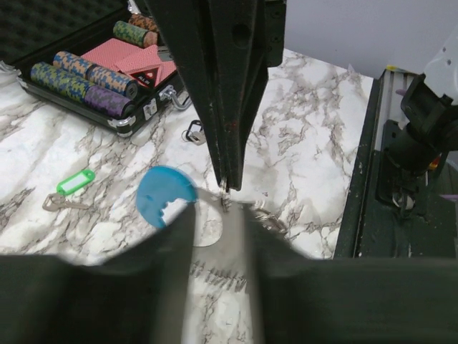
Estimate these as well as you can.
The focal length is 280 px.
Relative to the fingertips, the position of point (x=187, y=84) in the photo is higher.
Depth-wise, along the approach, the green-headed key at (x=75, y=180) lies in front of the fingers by 15 centimetres.
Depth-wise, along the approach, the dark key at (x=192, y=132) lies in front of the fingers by 26 centimetres.
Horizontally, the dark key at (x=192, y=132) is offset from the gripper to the left.
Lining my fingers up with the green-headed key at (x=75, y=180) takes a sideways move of 20 centimetres to the left.
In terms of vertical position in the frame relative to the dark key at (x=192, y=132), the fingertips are further down.
